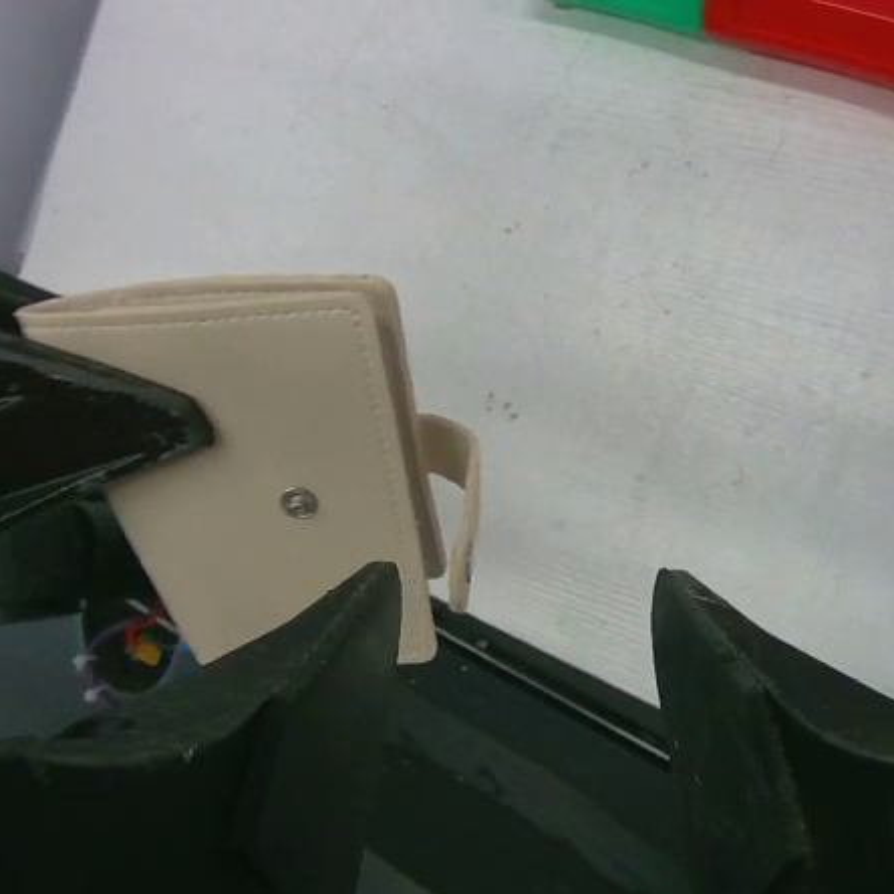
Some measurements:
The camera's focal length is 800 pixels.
Question: Suppose a hand presses on the camera-view left side of the wallet located at <309, 492> and shoves it sideways; will the wallet located at <309, 492> go toward the gripper or away from the gripper?
Answer: toward the gripper

Question: To tow the wallet located at <309, 492> closer to the centre of the photo, which side of it should the rope be tied to, right or left?
Answer: right

